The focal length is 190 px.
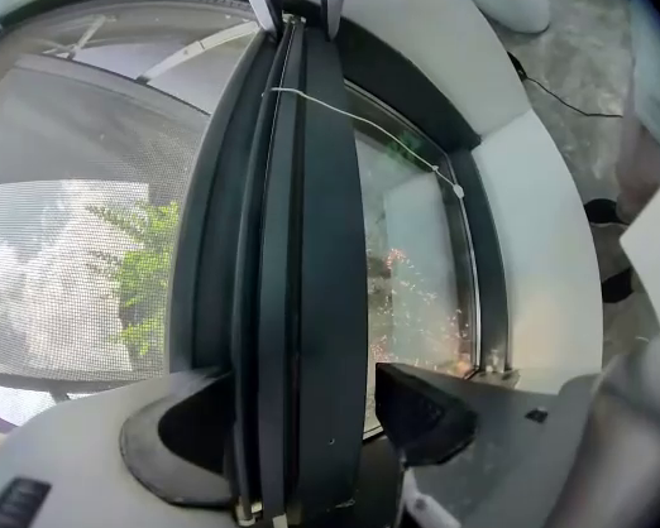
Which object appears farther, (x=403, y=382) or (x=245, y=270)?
(x=245, y=270)

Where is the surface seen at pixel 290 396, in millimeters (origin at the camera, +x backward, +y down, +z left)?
(-107, 85, 24)

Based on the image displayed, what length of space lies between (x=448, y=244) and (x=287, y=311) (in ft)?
1.995

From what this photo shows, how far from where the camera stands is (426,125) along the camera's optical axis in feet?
1.708

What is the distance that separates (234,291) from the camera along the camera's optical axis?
0.110 m

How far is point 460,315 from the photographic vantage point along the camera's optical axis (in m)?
0.509

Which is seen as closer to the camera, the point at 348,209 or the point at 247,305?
the point at 247,305

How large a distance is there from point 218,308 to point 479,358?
0.679 meters

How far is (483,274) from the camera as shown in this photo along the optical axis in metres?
0.512

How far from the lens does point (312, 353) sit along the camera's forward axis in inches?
4.75

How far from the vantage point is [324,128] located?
0.167 m

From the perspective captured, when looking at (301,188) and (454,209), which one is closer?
(301,188)

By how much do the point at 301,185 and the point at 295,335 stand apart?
0.355 feet

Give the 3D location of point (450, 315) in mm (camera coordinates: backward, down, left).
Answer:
(-487, 138, -337)

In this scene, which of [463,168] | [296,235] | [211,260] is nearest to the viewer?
[211,260]

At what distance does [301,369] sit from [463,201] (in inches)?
27.89

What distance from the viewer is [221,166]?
0.118 m

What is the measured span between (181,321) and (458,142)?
86.1cm

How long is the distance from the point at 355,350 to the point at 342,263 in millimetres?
69

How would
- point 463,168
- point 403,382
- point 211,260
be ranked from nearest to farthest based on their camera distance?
point 403,382 → point 211,260 → point 463,168

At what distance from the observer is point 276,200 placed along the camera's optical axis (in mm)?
127

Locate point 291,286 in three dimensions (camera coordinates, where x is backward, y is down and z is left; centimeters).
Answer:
(-11.9, 1.4, 2.4)

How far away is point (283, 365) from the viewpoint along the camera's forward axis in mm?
111
